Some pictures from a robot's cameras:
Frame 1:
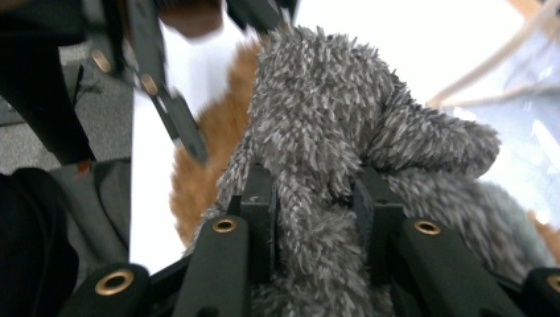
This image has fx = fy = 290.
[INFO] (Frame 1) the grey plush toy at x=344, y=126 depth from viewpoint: 3.6 in
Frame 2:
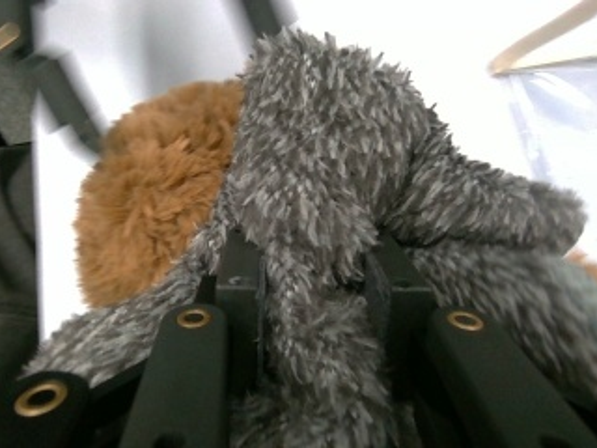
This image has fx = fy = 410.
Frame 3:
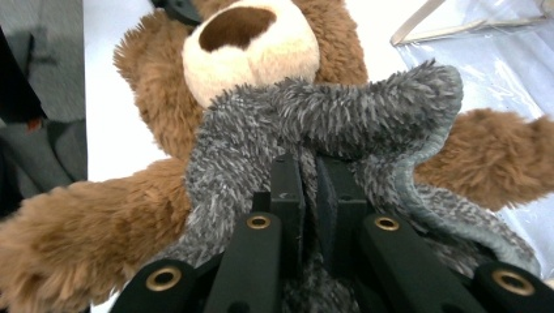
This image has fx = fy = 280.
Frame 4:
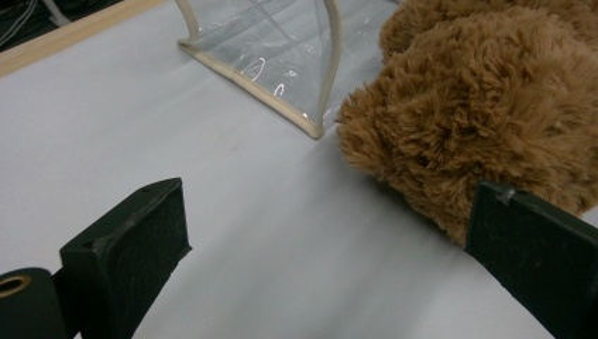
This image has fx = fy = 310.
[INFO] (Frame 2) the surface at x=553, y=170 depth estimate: 9.8 in
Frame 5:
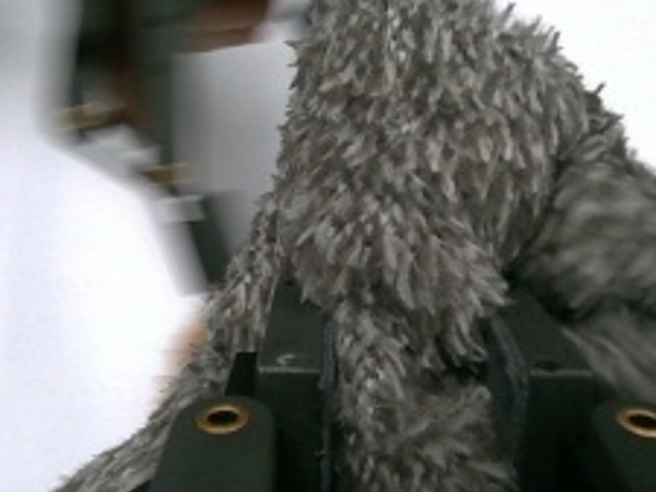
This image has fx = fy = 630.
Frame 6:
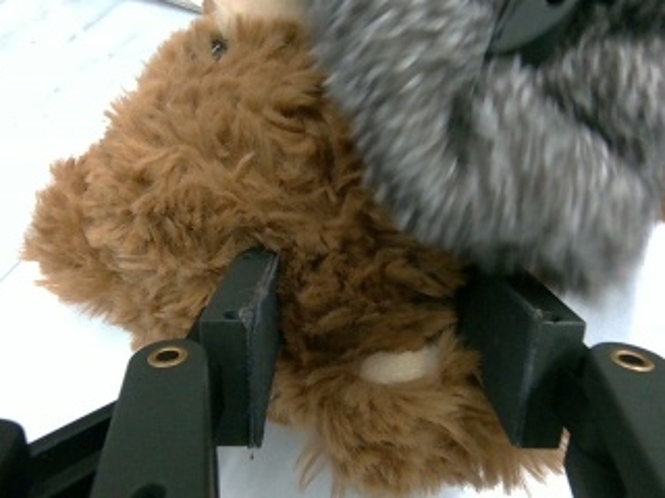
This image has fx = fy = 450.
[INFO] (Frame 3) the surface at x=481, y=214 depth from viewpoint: 3.2 in
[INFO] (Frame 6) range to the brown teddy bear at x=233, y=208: 3.7 in
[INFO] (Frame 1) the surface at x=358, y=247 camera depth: 3.1 in
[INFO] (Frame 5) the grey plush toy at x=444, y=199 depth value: 3.6 in
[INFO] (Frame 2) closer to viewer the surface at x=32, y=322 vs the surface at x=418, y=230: the surface at x=418, y=230
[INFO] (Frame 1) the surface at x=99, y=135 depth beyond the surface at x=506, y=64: 30.3 in
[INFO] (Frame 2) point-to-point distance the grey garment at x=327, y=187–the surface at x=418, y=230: 1.0 in
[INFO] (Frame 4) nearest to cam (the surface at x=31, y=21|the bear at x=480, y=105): the bear at x=480, y=105
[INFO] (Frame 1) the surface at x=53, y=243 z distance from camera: 11.3 in
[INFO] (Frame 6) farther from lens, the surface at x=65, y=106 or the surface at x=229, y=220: the surface at x=65, y=106
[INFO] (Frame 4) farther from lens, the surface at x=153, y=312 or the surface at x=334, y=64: the surface at x=334, y=64
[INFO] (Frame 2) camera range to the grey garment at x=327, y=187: 3.6 in
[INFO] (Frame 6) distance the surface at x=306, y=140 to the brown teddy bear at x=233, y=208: 0.8 in
